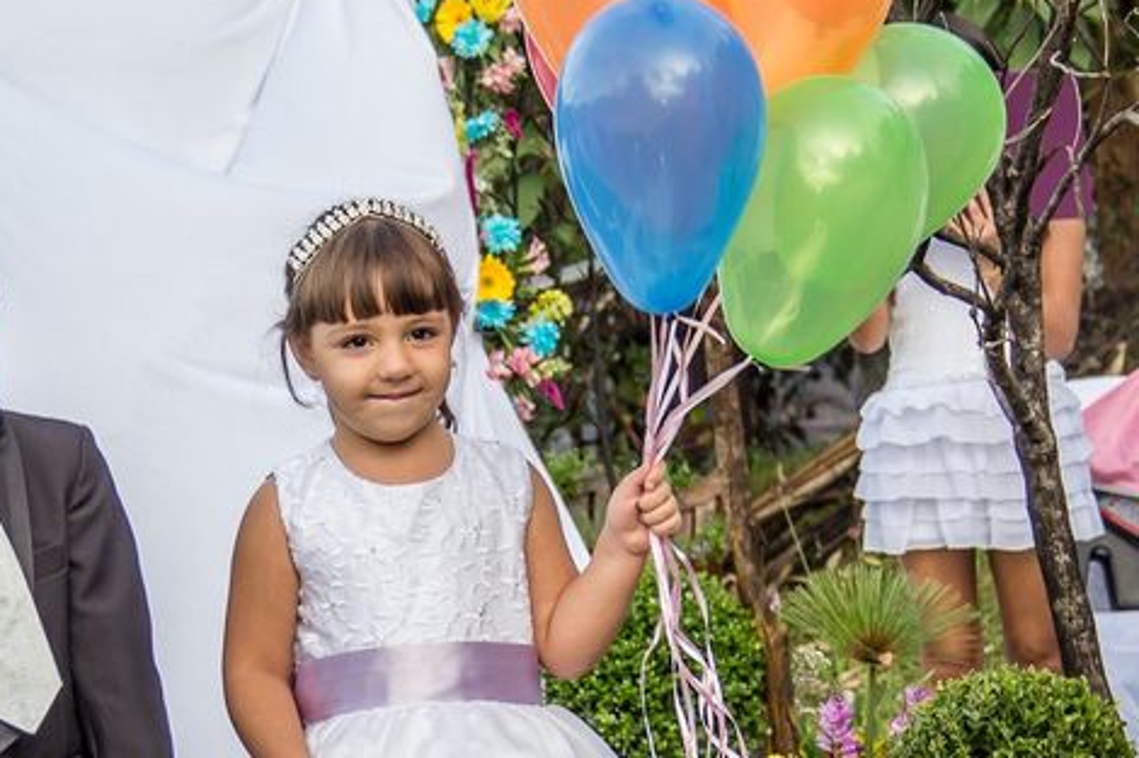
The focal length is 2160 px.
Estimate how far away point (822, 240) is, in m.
2.582
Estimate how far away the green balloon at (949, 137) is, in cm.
279.1
